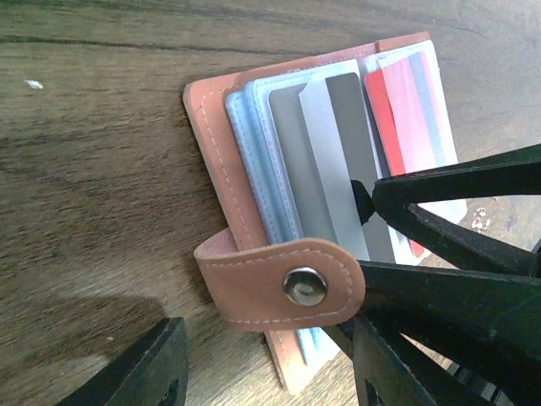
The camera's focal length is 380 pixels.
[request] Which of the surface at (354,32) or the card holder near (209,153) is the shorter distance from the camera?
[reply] the card holder near (209,153)
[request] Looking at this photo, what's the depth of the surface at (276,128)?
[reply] 11.0 cm
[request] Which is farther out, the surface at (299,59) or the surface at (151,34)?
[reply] the surface at (299,59)
